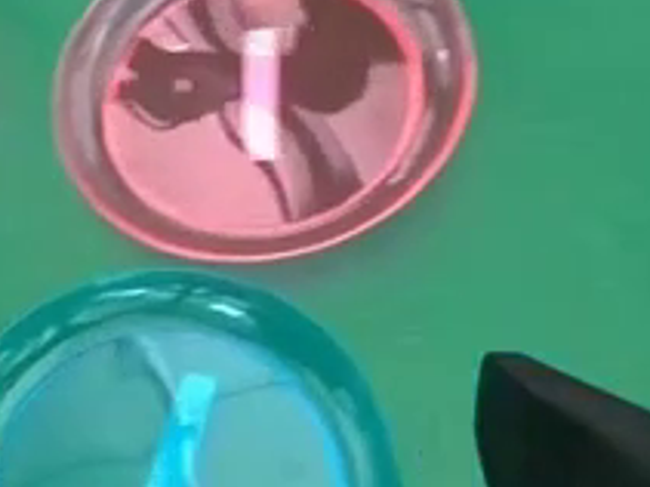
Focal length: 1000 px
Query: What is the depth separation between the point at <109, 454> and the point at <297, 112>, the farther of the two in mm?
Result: 56 millimeters
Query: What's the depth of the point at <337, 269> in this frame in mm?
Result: 353 millimeters
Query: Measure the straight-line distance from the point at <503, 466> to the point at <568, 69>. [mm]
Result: 301 millimeters
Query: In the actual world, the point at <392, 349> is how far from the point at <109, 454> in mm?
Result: 100 millimeters
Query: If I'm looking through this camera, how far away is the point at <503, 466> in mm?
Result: 105 millimeters
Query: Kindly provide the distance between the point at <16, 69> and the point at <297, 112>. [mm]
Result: 122 millimeters
